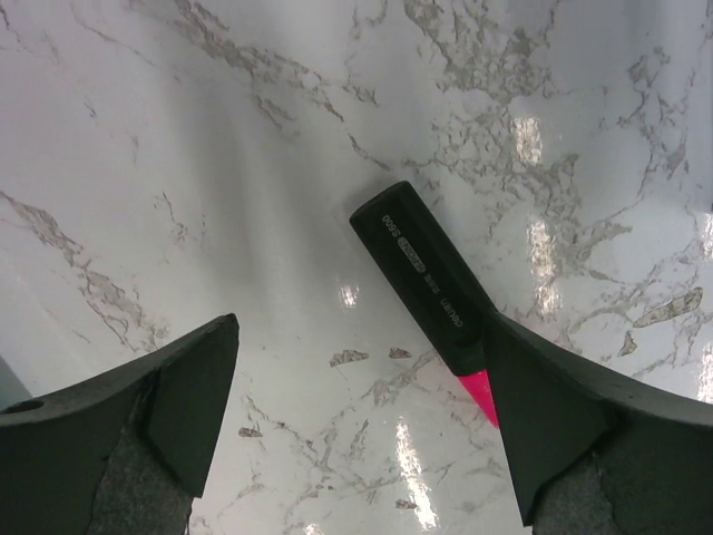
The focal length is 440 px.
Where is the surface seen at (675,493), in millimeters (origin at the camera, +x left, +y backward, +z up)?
(-43, -59, -31)

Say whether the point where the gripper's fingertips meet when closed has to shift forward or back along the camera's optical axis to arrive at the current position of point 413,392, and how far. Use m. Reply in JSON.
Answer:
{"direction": "forward", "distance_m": 0.037}

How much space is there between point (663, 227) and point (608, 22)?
72 millimetres

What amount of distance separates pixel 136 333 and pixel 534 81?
0.174 metres

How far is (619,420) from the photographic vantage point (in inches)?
2.73

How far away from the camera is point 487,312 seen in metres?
0.147

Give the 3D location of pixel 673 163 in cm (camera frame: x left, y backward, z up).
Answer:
(-10.4, -14.5, 3.6)

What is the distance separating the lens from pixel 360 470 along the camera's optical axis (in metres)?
0.206

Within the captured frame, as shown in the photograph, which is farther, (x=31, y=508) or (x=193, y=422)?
(x=193, y=422)

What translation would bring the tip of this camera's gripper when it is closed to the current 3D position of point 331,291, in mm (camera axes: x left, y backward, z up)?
(10, -18, 10)

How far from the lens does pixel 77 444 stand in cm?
6.7

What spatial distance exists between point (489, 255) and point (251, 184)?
0.089m

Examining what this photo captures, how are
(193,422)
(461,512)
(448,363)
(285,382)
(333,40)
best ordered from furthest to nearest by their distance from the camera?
(461,512)
(285,382)
(448,363)
(333,40)
(193,422)

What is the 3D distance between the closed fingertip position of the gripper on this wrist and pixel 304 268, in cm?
3.1

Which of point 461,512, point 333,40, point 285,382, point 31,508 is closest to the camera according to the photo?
point 31,508

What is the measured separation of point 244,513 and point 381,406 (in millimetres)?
98

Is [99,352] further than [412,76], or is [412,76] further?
[99,352]

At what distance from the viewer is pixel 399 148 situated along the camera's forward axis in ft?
0.476

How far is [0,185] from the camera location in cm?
15.3

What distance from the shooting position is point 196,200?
0.504 ft

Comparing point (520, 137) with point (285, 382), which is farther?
point (285, 382)

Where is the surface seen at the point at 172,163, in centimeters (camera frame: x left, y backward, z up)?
(6.5, -14.8, 3.6)

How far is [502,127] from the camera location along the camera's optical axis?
14.2 centimetres

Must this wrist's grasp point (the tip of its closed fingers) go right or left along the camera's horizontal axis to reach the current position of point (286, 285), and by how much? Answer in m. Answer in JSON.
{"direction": "left", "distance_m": 0.027}

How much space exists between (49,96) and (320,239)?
3.90 inches

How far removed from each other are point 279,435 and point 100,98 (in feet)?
0.493

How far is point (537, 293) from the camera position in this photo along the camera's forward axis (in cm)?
16.6
